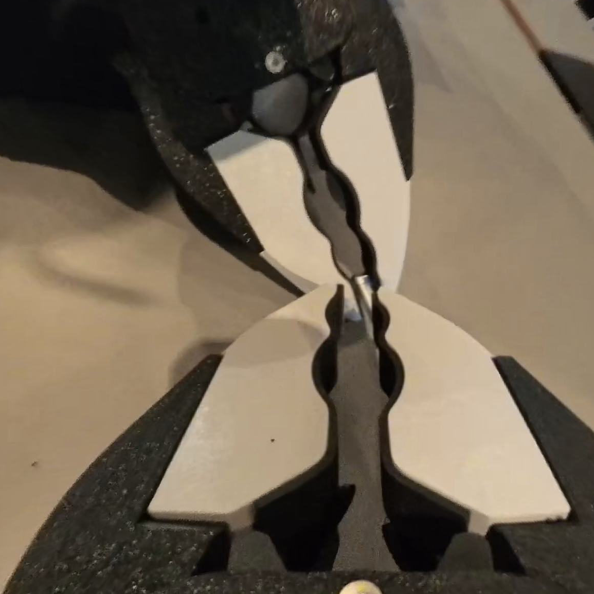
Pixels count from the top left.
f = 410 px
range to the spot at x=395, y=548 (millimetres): 145
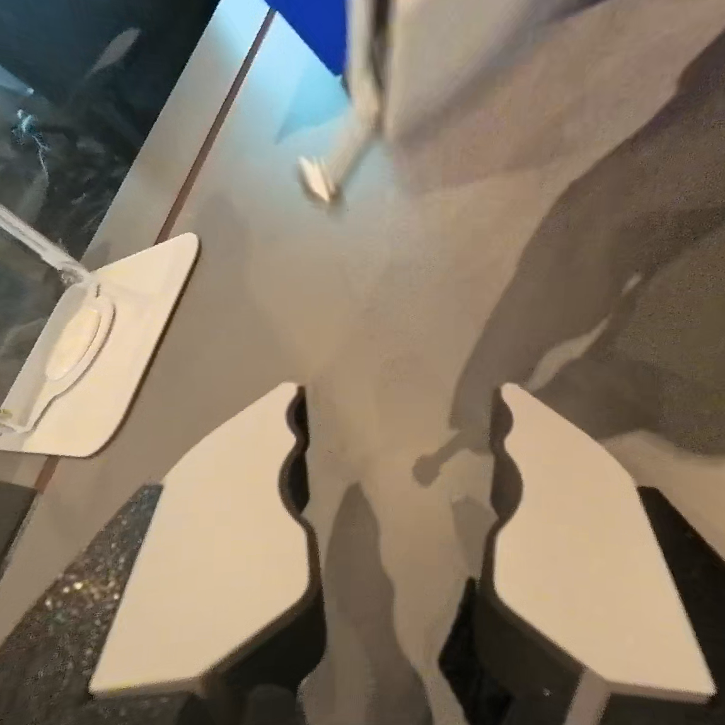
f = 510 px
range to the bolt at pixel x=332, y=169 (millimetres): 103
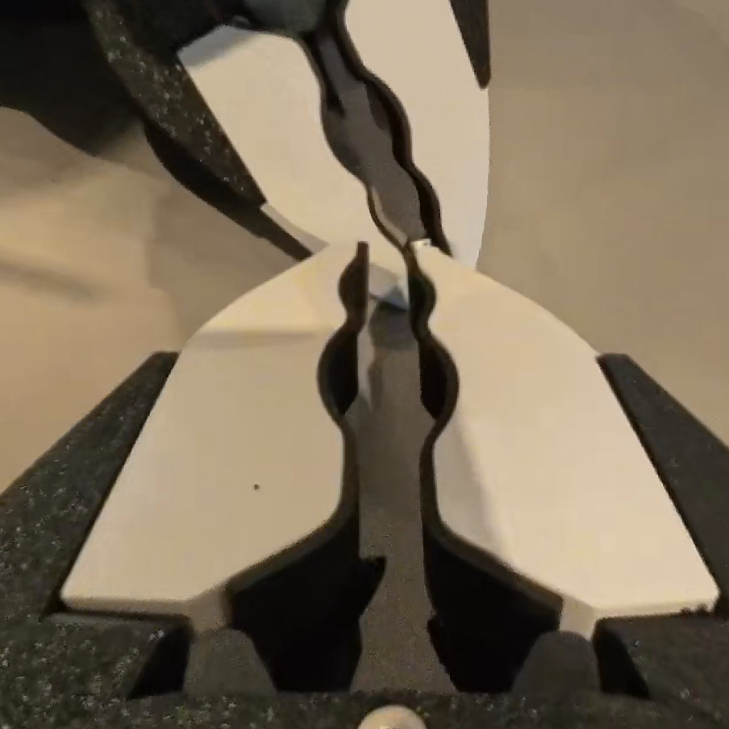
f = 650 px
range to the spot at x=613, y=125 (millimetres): 258
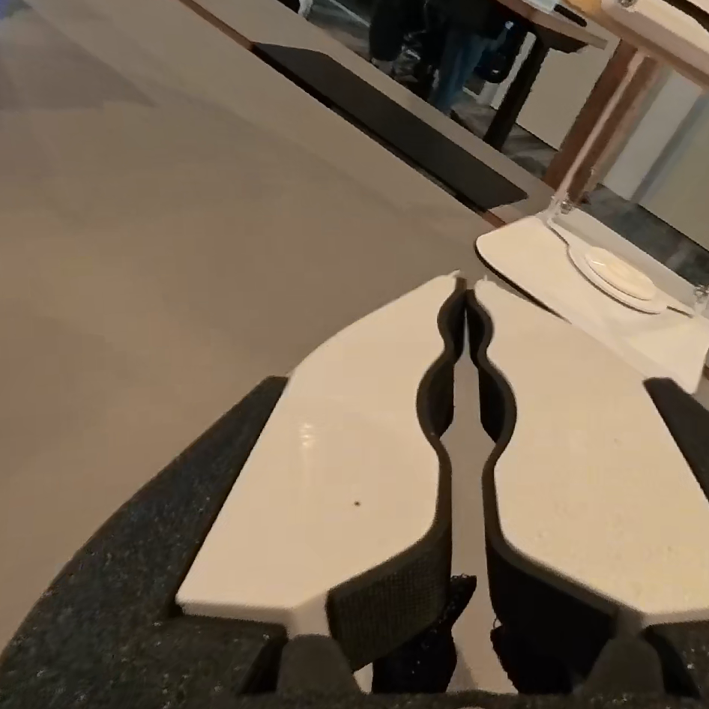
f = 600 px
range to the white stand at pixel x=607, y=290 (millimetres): 398
